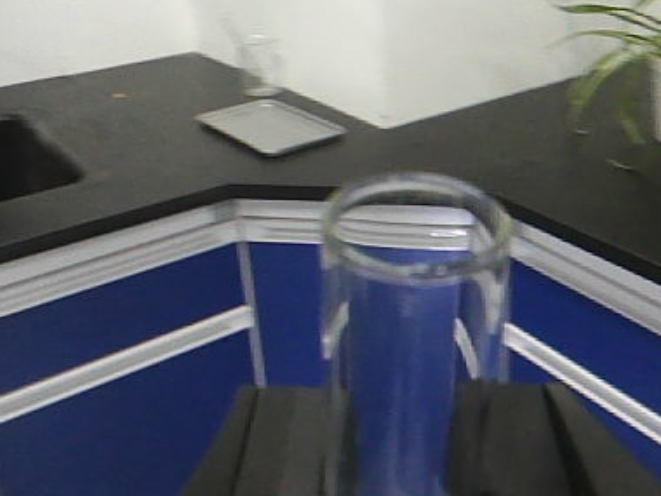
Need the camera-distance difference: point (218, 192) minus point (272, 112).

About -9.8 inches.

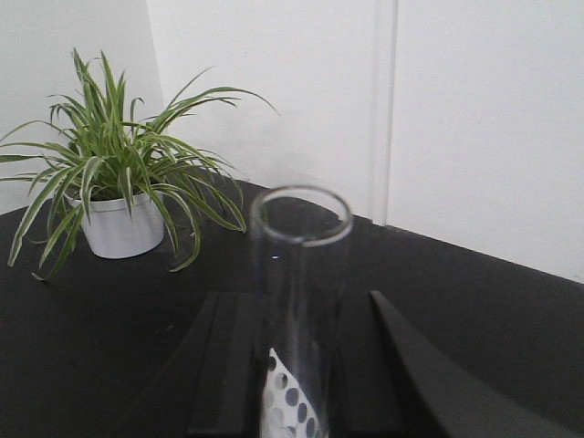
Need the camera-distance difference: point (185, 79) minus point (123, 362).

About 23.4 inches.

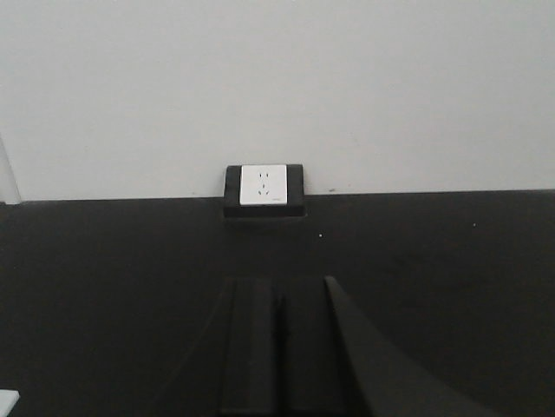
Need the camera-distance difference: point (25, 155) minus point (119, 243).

About 4.4 inches.

